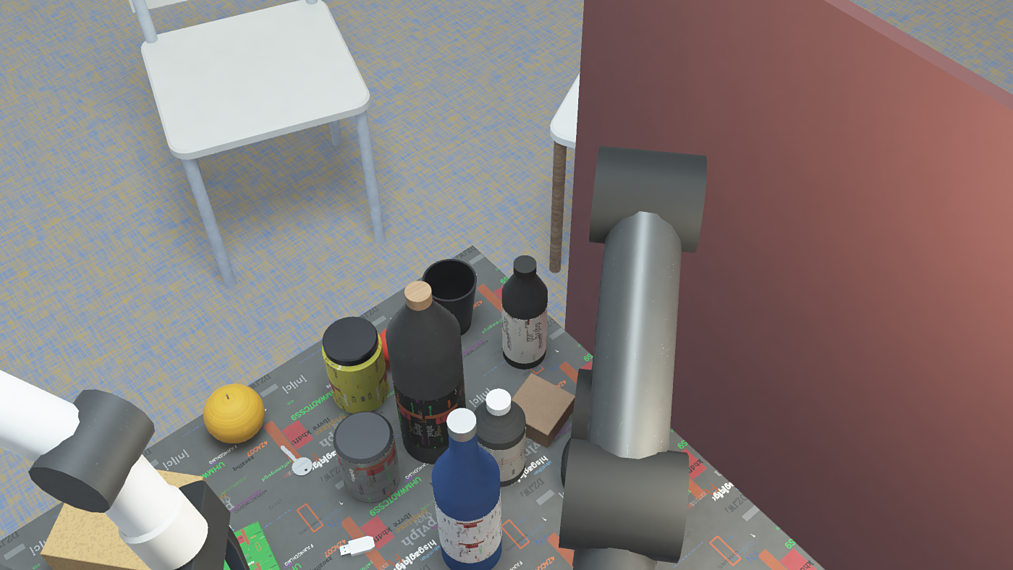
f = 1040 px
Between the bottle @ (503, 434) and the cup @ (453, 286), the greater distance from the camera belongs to the cup.
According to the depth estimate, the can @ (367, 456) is 1.26 meters from the camera.
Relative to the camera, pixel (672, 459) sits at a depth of 0.94 meters.
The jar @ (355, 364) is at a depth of 1.34 meters.
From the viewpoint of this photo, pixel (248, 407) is 1.36 meters away.
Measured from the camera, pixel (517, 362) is 1.46 meters away.
